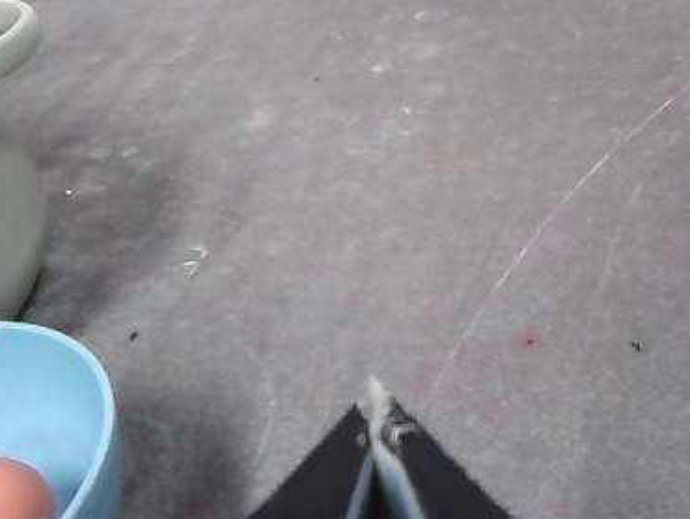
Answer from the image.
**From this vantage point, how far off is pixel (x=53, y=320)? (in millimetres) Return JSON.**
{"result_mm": 366}

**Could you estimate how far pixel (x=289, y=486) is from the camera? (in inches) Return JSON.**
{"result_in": 3.9}

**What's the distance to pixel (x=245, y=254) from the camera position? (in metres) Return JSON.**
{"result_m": 0.384}

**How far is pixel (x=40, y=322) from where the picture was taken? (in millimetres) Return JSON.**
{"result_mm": 366}

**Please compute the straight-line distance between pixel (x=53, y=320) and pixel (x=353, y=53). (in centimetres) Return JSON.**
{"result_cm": 27.6}

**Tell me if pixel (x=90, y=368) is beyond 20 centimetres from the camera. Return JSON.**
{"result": true}

